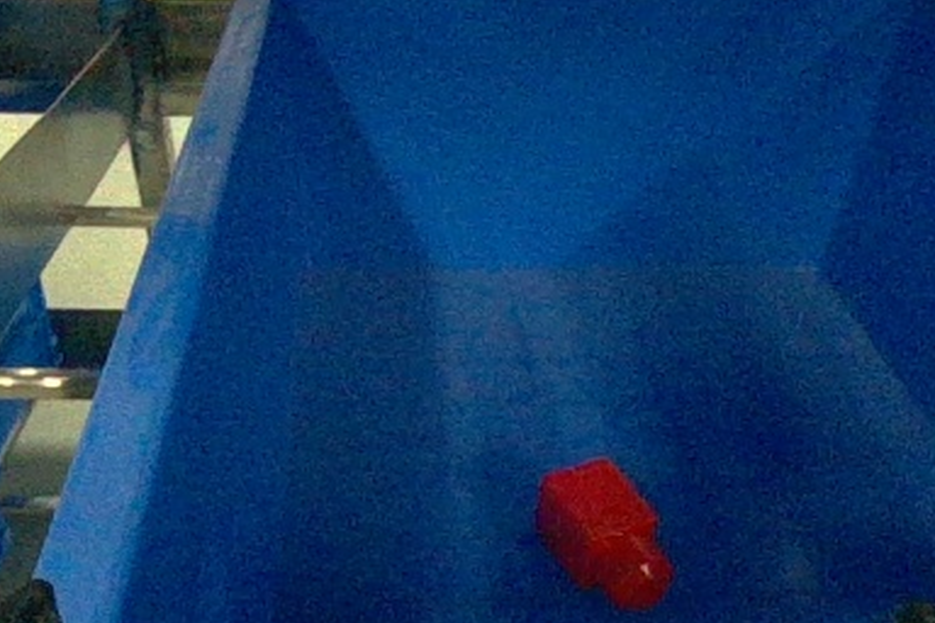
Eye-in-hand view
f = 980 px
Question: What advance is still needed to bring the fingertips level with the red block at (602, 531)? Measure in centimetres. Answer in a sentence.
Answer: Projected onto the approach axis, the distance from the fingertips to the red block at (602, 531) comes to 21.9 cm.

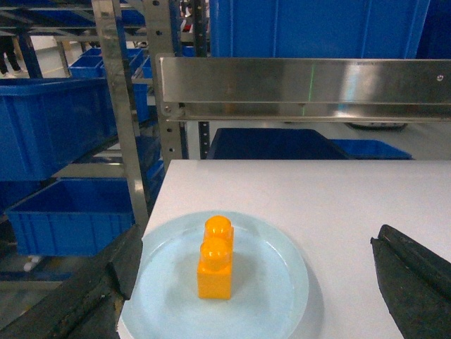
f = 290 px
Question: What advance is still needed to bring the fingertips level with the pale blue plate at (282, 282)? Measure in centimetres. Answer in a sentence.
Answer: Projected onto the approach axis, the distance from the fingertips to the pale blue plate at (282, 282) comes to 11.8 cm.

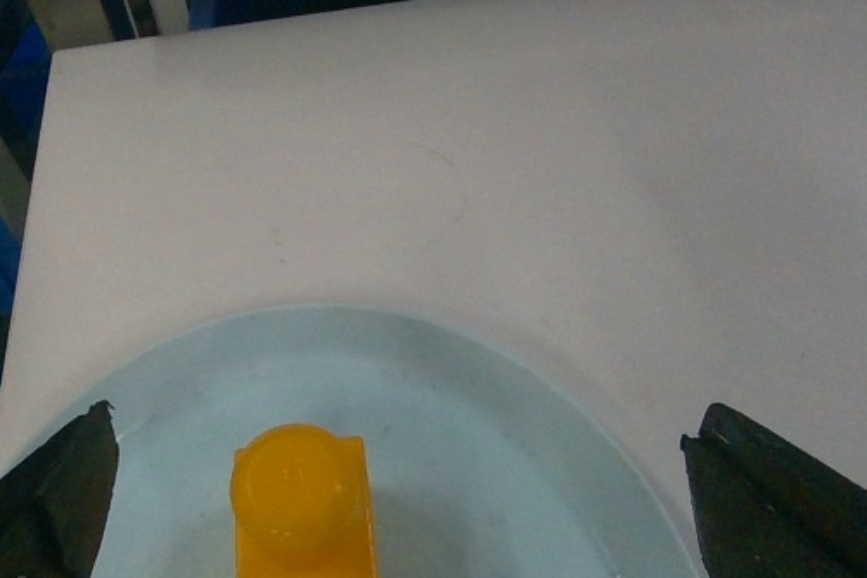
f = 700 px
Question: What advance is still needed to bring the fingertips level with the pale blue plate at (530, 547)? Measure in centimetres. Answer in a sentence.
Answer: Projected onto the approach axis, the distance from the fingertips to the pale blue plate at (530, 547) comes to 4.7 cm.

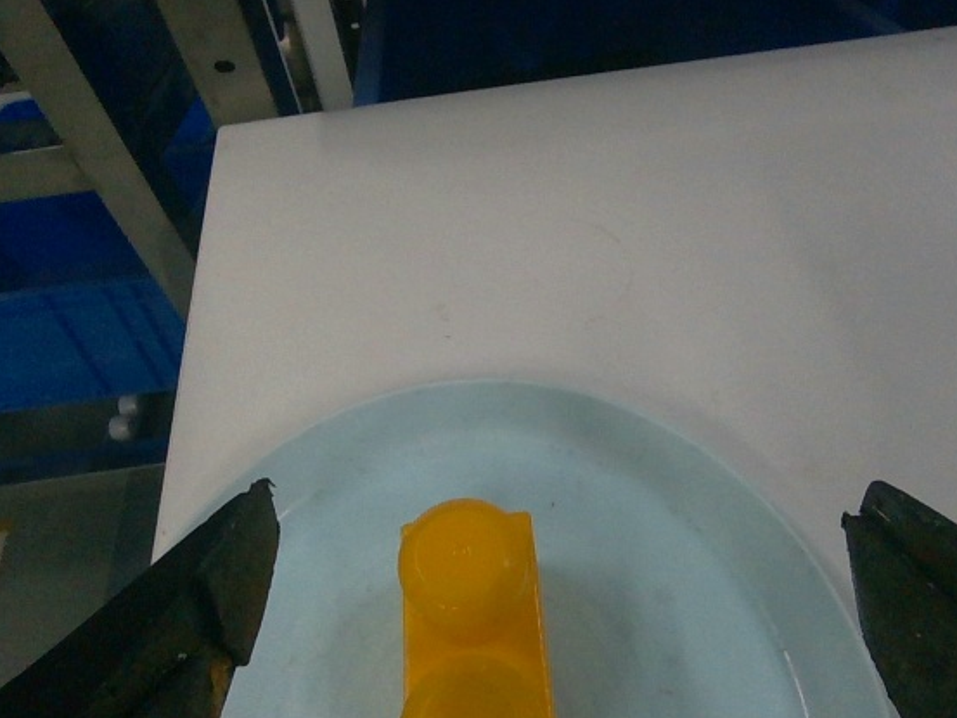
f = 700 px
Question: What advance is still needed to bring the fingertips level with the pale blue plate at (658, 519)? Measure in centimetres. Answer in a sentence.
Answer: Projected onto the approach axis, the distance from the fingertips to the pale blue plate at (658, 519) comes to 7.3 cm.

